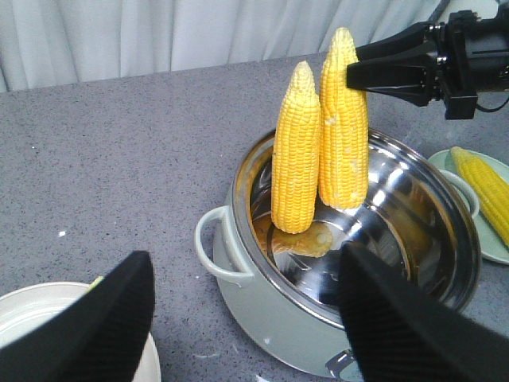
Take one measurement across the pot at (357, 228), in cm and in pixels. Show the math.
True size ≈ 25.8 cm
Edges: (268, 351), (413, 151)
Apparent size = √((413 − 268)² + (351 − 151)²) = 247 px
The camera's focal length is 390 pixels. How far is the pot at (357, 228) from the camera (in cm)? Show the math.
Distance from the camera = focal length × true size ÷ apparent size = 390 × 25.8 ÷ 247 = 40.7 cm
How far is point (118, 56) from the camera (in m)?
0.595
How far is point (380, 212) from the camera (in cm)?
46.0
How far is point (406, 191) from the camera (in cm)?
43.5
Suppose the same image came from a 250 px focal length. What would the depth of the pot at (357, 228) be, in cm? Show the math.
Distance from the camera = focal length × true size ÷ apparent size = 250 × 25.8 ÷ 247 = 26.1 cm
